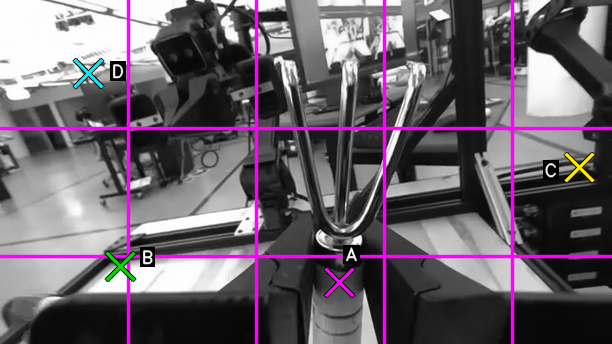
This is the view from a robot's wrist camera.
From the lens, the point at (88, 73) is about 4579 millimeters away.
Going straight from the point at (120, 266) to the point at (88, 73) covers 5208 millimeters.
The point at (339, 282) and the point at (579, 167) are 712 millimeters apart.
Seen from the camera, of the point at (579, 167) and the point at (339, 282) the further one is the point at (579, 167).
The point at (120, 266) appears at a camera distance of 615 millimeters.
